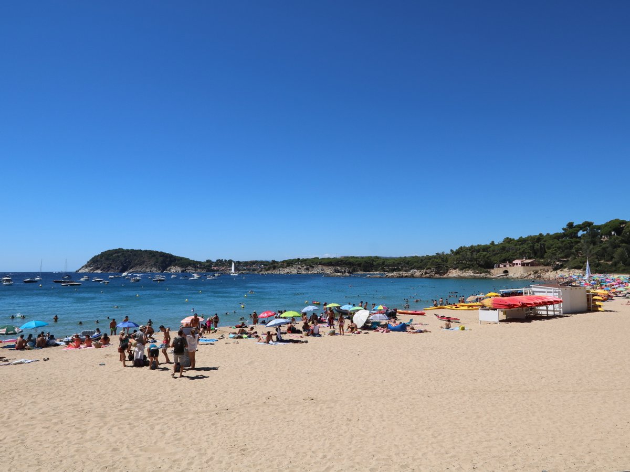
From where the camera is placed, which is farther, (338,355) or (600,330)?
(600,330)

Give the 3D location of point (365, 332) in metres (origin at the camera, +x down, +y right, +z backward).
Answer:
(5.45, 2.82, -21.41)

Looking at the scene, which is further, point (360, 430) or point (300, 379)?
point (300, 379)

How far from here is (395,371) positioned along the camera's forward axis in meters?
12.1

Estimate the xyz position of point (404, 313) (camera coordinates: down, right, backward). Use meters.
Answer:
(6.37, 7.32, -31.11)

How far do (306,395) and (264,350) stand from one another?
22.8 feet

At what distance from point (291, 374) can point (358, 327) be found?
37.4ft

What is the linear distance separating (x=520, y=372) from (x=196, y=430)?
9541mm

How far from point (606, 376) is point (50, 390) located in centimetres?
1558

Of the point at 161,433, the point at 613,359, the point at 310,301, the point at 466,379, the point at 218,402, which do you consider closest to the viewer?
the point at 161,433

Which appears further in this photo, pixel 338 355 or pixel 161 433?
pixel 338 355

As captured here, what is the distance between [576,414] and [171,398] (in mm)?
9291

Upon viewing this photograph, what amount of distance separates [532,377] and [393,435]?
612cm

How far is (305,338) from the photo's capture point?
19.7 meters

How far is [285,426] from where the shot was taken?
7758 mm

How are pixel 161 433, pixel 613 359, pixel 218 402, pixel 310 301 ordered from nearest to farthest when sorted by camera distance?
pixel 161 433 → pixel 218 402 → pixel 613 359 → pixel 310 301

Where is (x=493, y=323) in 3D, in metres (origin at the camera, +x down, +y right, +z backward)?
(5.41, 11.00, -23.41)

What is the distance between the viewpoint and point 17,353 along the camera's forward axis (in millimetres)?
16484

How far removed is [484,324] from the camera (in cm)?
2317

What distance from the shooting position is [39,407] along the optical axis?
8.78 m

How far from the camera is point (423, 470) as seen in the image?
19.5ft

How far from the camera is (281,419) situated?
812 centimetres

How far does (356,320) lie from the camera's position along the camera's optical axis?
22250mm
